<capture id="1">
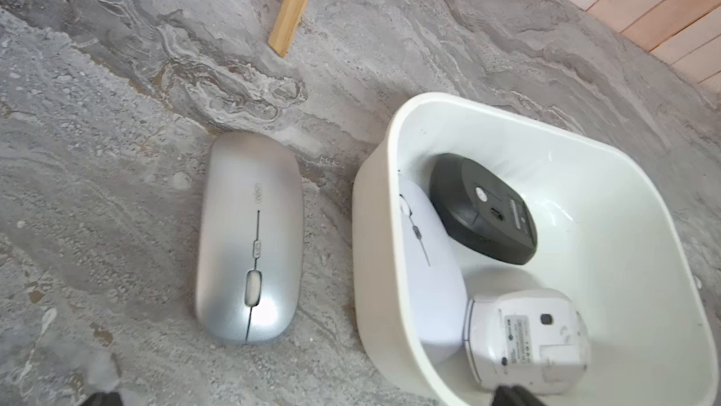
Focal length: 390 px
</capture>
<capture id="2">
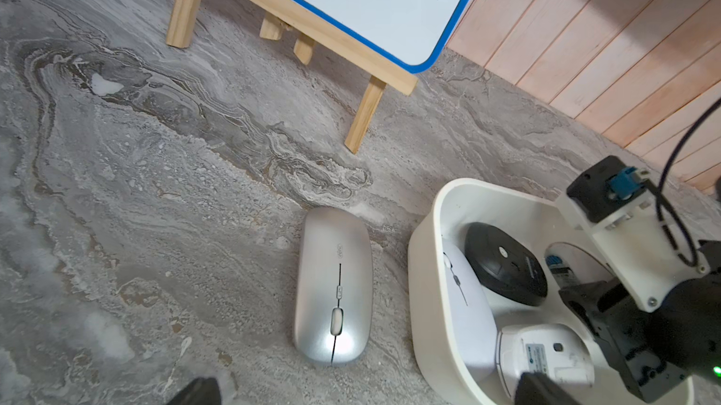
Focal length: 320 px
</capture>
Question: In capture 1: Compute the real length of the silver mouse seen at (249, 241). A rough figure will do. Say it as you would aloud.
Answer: One hundred seven millimetres.

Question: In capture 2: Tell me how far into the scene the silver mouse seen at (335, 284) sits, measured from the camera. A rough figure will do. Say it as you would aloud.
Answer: Two hundred eighteen millimetres.

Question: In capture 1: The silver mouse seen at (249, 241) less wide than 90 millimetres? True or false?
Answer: True.

